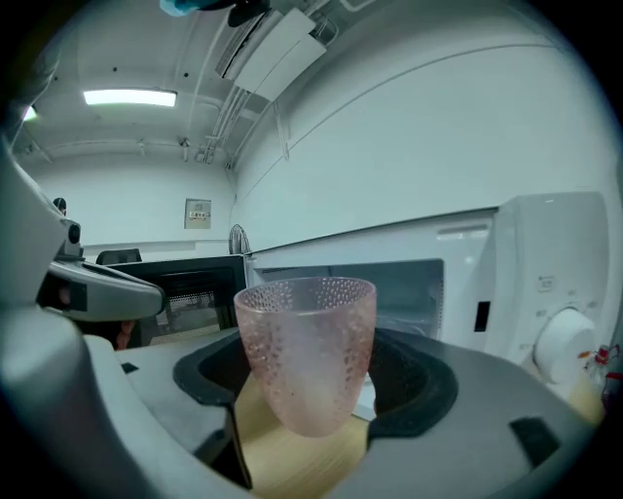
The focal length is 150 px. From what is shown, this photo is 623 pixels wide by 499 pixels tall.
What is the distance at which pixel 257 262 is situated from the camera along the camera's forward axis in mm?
252

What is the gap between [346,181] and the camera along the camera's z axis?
894 mm

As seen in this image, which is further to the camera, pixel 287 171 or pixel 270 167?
pixel 270 167

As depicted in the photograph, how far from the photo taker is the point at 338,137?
0.90m

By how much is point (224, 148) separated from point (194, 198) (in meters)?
1.02

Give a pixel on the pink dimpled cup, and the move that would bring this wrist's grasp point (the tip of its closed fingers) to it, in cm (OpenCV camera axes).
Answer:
(306, 341), offset (0.5, -1.9, -5.4)

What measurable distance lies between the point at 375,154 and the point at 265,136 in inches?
67.16

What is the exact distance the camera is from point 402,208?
0.67m

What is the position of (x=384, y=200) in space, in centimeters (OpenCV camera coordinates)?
(40.1, -30.2, 73.1)

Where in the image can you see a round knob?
[564, 344]

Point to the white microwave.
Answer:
(545, 262)

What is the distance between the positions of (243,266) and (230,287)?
0.154ft

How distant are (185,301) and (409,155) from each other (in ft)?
3.36

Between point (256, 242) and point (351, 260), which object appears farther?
point (256, 242)

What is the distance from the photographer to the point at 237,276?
254 millimetres

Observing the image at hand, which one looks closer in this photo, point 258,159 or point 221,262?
point 221,262

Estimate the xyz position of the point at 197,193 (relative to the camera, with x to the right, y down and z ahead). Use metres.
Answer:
(-1.985, -1.081, 2.087)

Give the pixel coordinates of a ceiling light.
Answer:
(129, 98)

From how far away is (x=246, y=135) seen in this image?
1827 millimetres

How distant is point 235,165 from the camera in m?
2.47

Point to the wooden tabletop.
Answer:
(291, 458)

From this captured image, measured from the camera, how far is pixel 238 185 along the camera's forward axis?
2.39 metres
